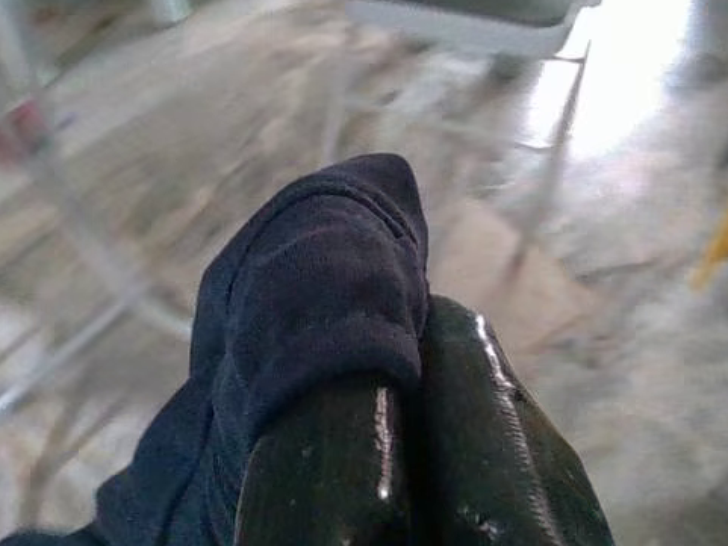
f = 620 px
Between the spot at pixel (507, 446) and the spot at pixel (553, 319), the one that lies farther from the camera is the spot at pixel (553, 319).
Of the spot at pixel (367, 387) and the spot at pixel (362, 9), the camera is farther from the spot at pixel (362, 9).
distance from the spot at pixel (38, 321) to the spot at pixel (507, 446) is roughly 110 centimeters
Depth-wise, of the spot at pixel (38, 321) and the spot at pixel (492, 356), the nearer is the spot at pixel (492, 356).
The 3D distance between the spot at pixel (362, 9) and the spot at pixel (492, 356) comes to 91 centimeters.
